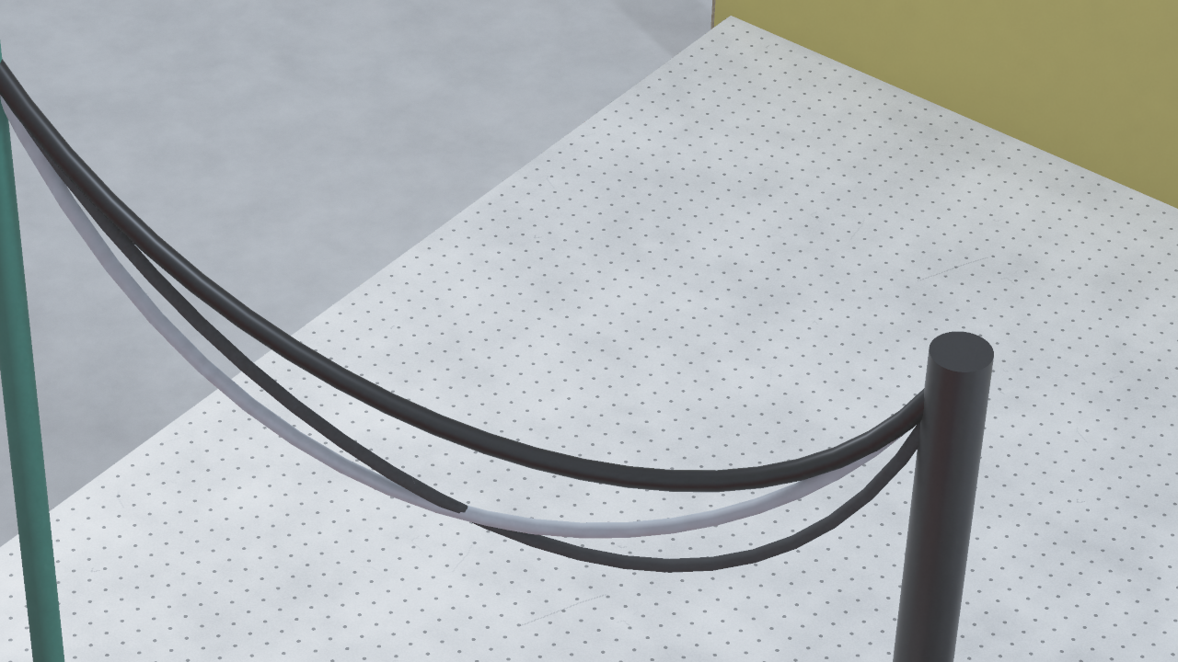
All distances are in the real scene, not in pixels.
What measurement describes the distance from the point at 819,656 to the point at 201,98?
5.346 ft

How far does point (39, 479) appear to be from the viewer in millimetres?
1327

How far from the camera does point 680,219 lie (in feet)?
6.077

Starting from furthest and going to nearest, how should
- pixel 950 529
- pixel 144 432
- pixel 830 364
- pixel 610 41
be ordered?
pixel 610 41 > pixel 144 432 > pixel 830 364 > pixel 950 529

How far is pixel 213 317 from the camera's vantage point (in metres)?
2.836

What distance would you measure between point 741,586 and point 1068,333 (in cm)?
27.6

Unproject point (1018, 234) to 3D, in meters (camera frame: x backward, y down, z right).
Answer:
(-1.849, -0.054, 0.242)

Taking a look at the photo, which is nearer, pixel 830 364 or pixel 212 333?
pixel 212 333

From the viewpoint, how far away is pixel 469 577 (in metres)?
1.617

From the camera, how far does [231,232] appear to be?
293.2 centimetres

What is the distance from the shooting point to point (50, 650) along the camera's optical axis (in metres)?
1.385

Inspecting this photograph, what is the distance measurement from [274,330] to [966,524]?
0.276 metres

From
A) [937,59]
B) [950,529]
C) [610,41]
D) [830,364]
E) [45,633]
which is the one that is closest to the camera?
[950,529]

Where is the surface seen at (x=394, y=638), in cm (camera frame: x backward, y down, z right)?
(-158.3, 14.8, -9.4)

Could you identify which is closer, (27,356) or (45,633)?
(27,356)

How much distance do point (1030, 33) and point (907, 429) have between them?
684mm

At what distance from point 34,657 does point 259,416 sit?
181mm

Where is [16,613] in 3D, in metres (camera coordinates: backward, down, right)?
(-1.589, 0.137, -0.277)

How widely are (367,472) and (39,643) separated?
182 millimetres

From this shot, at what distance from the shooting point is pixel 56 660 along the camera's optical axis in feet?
4.561

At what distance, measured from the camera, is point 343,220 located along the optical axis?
116.13 inches

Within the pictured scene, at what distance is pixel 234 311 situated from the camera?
1256 mm

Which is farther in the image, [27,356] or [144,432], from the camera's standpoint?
[144,432]
